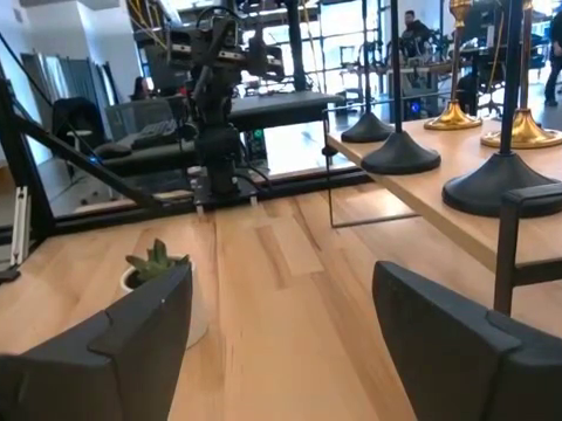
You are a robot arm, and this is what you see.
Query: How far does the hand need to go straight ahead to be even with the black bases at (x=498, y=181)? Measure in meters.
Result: 0.124
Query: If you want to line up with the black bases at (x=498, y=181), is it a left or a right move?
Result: right
